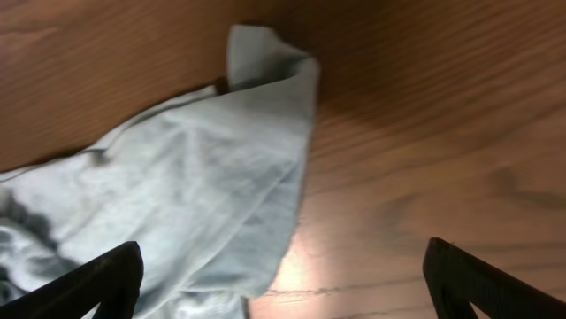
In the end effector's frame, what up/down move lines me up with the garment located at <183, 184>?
1.1in down
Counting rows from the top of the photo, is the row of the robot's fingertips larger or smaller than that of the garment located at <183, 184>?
larger
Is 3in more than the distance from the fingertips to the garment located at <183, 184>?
no
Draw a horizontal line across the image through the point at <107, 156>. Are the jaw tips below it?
yes
